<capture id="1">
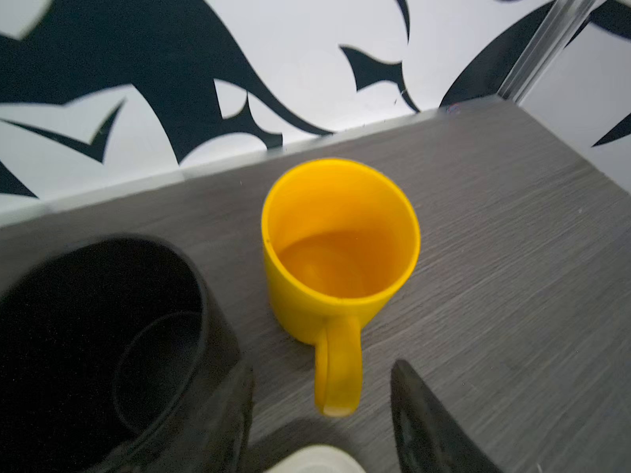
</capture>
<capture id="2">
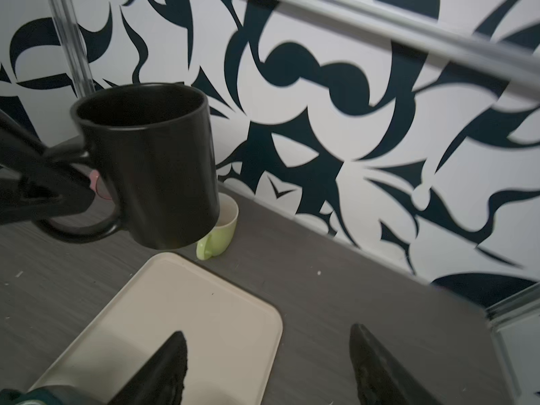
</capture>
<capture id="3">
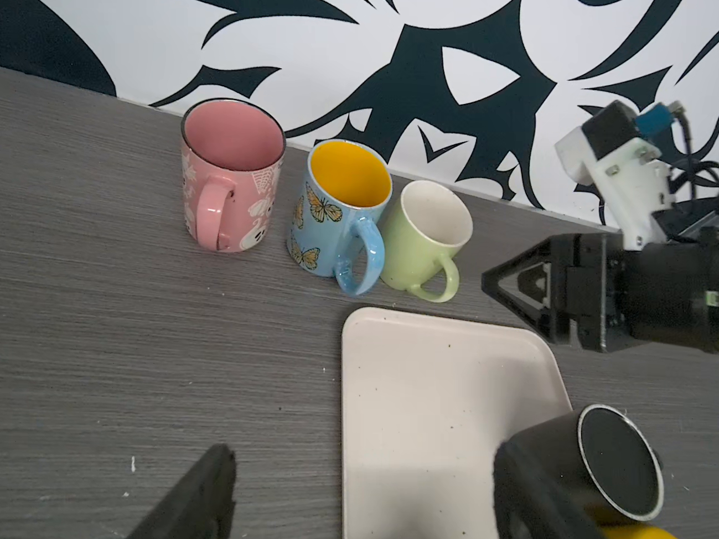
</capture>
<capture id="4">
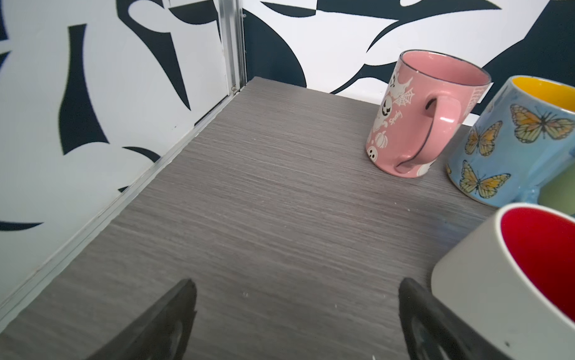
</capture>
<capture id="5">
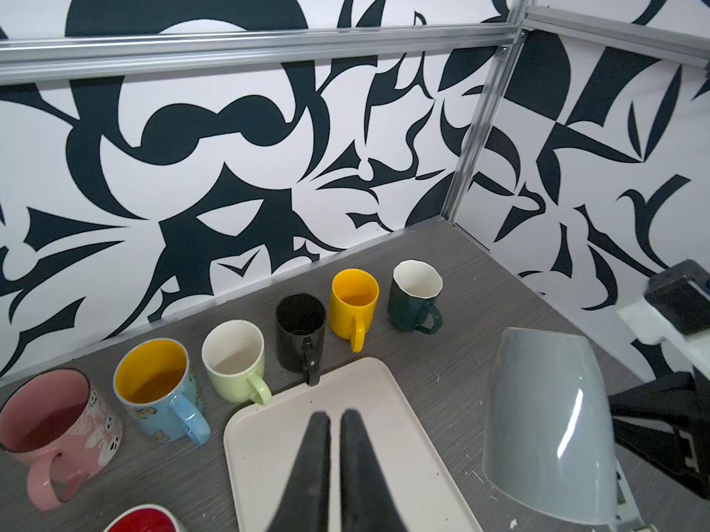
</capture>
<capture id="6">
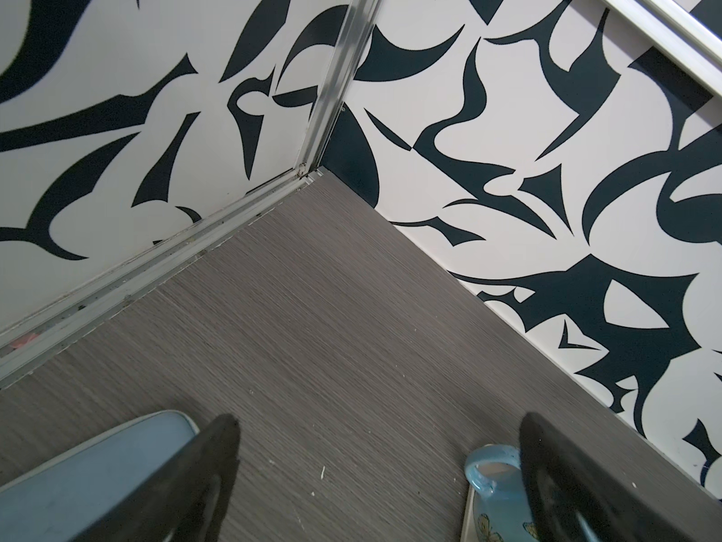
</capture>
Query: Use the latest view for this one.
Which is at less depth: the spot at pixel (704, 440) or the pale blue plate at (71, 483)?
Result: The pale blue plate at (71, 483).
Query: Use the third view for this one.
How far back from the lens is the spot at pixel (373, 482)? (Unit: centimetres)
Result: 32.4 cm.
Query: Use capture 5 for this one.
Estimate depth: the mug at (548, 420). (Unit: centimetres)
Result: 22.4 cm.
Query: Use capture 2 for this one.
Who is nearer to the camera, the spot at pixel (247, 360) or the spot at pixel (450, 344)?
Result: The spot at pixel (247, 360).
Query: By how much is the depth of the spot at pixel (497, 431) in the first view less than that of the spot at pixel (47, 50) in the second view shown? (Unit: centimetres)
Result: 36.2 cm.
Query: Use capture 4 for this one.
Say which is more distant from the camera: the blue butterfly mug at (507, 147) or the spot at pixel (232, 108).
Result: The spot at pixel (232, 108).
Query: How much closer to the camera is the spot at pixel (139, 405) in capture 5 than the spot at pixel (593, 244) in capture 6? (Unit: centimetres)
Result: 10.4 cm.
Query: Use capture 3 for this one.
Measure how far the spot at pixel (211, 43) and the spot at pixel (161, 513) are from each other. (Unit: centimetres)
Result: 49.6 cm.
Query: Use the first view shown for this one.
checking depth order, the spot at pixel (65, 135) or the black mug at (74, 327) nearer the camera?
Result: The black mug at (74, 327).
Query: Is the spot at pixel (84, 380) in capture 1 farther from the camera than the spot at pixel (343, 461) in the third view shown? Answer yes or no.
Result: No.
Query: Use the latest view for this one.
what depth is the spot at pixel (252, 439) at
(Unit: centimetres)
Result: 29.5 cm.
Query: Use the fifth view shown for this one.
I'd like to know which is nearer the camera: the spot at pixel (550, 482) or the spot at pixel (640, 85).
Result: The spot at pixel (550, 482).
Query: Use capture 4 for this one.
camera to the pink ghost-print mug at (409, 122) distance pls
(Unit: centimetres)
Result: 21.1 cm.
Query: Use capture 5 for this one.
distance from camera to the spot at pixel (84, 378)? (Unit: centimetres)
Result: 36.5 cm.
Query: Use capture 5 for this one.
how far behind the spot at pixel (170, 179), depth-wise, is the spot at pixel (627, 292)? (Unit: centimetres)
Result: 20.2 cm.
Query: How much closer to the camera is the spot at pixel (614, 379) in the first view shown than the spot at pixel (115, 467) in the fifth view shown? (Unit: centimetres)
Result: 20.7 cm.
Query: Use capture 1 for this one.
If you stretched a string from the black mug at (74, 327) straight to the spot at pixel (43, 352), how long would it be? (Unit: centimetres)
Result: 1.4 cm.
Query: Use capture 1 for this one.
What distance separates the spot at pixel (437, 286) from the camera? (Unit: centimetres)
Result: 23.1 cm.
